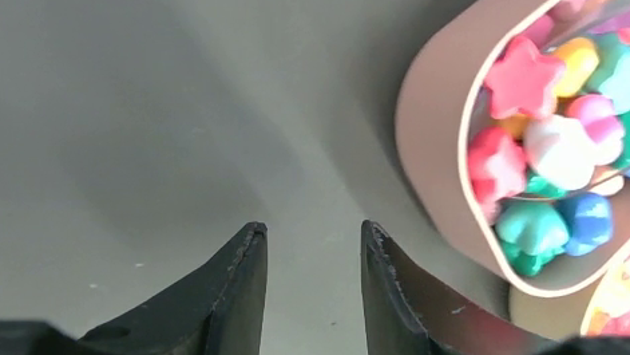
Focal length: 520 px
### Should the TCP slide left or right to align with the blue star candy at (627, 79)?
right

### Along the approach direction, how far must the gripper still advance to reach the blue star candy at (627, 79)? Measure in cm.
5.7 centimeters

